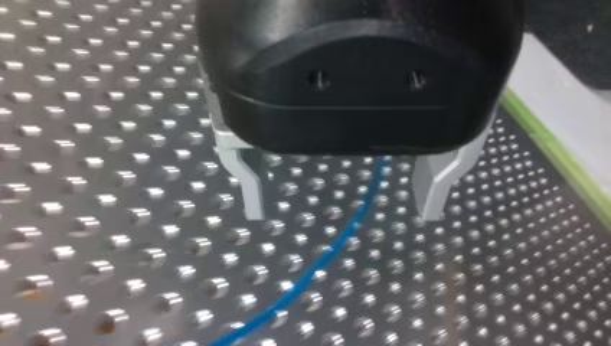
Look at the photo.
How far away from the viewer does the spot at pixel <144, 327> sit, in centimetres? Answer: ~15.8 cm
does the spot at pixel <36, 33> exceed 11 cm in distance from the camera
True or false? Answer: true
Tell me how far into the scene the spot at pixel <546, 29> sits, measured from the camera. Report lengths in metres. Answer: ~0.714 m
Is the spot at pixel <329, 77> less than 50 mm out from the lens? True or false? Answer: false
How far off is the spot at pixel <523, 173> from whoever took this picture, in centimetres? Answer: ~37.8 cm
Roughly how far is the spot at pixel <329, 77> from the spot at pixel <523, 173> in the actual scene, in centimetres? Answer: ~35.2 cm
